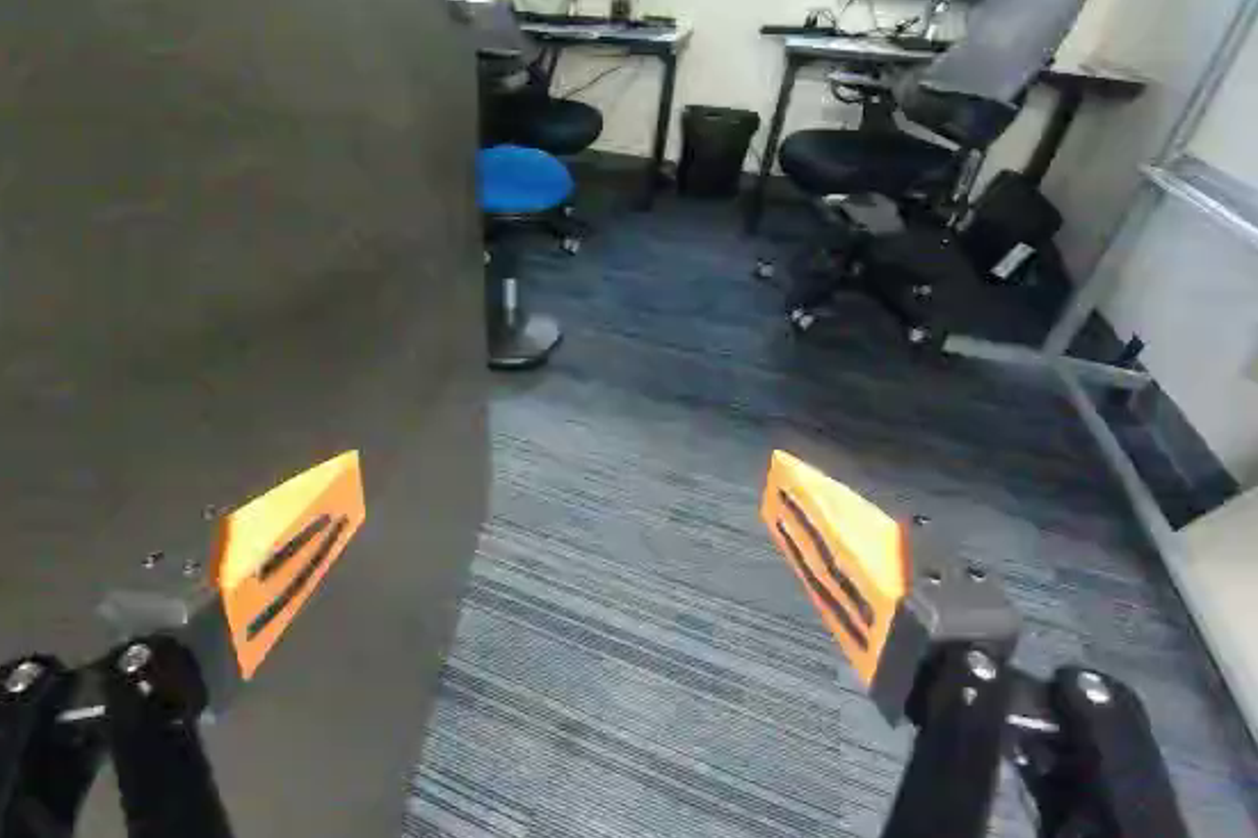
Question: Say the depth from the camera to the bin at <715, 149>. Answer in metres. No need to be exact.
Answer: Close to 2.69 m.

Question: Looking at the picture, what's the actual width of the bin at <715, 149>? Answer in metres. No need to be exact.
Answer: About 0.32 m, judging by the image.

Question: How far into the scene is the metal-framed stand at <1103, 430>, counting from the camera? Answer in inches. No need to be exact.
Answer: 52 in, roughly.

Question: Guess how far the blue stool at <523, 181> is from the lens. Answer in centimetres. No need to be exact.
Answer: About 132 cm.

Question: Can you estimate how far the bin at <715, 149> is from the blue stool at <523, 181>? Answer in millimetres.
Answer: Best guess: 1728 mm.

